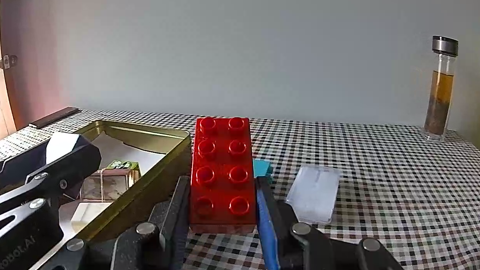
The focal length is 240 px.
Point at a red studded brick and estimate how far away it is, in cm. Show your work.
Pixel: (223, 176)
Endpoints: (191, 175), (253, 175)
Apparent size = 253 - 191 = 62 px
Physical size: about 3.0 cm
Depth = focal length * physical size / apparent size = 240 * 3.0 / 62 = 11.6 cm
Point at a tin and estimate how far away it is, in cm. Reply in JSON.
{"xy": [158, 168], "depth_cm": 24.6}
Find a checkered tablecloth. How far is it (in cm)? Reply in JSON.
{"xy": [392, 204], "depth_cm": 21.6}
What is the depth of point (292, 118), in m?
0.50
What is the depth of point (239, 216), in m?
0.10
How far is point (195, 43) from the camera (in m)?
0.51
